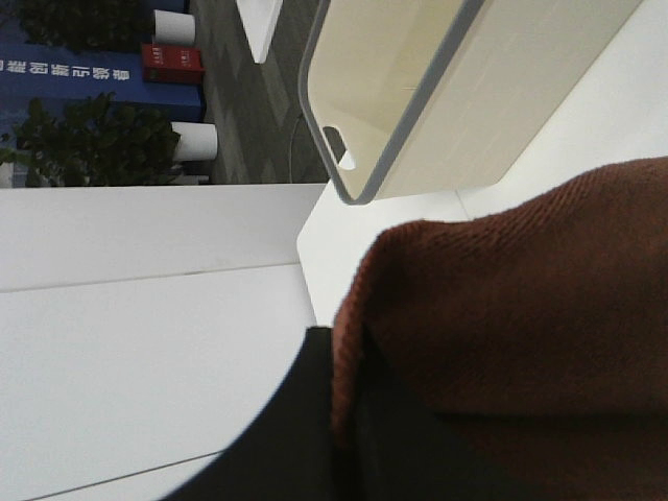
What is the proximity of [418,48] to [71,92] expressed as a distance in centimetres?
529.4

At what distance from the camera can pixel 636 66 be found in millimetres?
513

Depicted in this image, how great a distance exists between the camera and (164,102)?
5469 mm

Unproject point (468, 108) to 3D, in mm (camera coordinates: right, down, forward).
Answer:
(143, -126, 542)

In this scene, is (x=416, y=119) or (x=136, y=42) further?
(x=136, y=42)

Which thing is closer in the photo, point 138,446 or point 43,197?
point 138,446

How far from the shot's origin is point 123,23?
5.67 meters

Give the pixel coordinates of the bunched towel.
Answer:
(522, 303)

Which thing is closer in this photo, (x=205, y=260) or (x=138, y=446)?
(x=138, y=446)

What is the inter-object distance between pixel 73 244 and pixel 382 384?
4.209 feet

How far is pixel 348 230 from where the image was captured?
3.570ft

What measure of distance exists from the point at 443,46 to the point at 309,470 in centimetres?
45.4

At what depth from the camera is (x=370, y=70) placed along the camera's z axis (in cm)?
77.1

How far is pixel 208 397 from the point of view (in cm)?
110.2

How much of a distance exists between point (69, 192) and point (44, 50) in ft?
16.32

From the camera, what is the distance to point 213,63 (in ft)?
17.41

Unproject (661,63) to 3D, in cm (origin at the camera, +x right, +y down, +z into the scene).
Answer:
(31.1, -15.6, 49.0)

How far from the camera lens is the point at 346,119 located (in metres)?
0.77
